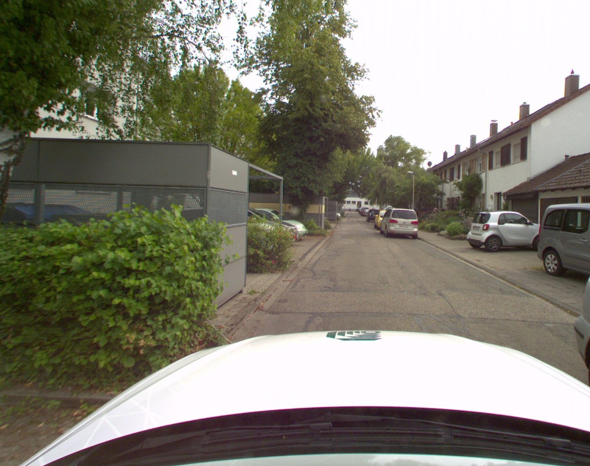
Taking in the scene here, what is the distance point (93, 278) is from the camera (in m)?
3.05

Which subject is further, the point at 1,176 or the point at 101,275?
the point at 1,176

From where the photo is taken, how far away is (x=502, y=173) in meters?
18.3

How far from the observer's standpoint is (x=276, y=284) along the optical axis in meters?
6.82

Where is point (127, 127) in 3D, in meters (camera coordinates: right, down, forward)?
(-3.03, -1.95, 6.60)

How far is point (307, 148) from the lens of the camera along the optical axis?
17.8m

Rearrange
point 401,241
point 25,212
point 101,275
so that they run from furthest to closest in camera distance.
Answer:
point 401,241 > point 25,212 > point 101,275

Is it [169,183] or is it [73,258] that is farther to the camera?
[169,183]

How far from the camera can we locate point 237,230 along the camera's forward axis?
5.60 metres

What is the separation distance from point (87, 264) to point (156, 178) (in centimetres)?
191

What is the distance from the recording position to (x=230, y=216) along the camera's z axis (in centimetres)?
532

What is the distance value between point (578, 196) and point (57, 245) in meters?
14.2

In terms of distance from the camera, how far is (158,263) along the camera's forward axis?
3.24m

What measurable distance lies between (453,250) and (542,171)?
7898 mm

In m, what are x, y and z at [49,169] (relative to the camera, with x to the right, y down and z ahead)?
(-3.15, -0.85, 4.88)

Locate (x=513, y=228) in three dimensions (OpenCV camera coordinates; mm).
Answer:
(8216, -115, 11316)

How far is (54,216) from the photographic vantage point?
16.3ft

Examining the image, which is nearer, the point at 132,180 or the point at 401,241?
the point at 132,180

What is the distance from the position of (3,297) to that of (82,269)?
683 millimetres

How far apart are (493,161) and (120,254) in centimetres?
2238

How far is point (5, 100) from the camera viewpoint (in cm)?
370

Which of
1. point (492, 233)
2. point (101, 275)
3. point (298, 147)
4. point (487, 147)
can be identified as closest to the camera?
point (101, 275)

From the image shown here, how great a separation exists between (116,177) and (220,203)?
1328mm
